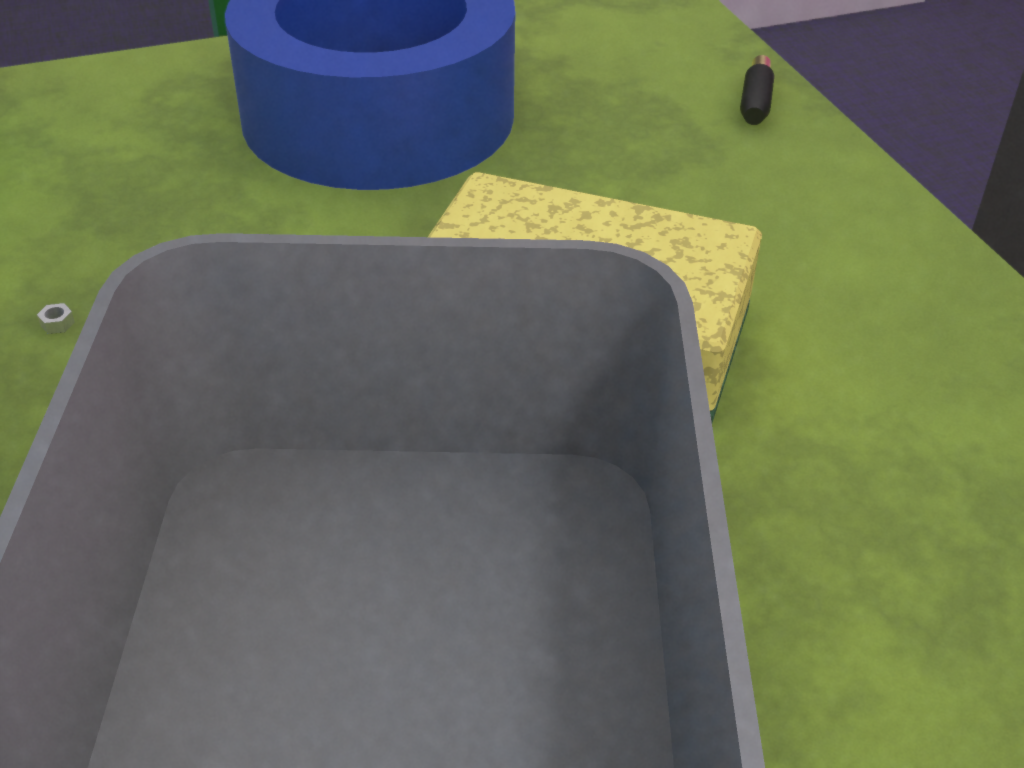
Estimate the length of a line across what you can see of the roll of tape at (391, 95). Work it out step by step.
True size ≈ 10.9 cm
Edges: (237, 95), (513, 95)
Size in pixels = 513 - 237 = 276 px
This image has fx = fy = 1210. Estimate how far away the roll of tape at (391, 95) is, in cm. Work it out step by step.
Distance from the camera = focal length · true size / size in pixels = 1210 · 10.9 / 276 = 47.8 cm
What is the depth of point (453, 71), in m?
0.45
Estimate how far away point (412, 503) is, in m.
0.35
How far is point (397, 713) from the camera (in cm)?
29.5
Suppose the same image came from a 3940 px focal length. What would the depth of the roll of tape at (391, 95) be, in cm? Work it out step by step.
Distance from the camera = focal length · true size / size in pixels = 3940 · 10.9 / 276 = 155.6 cm
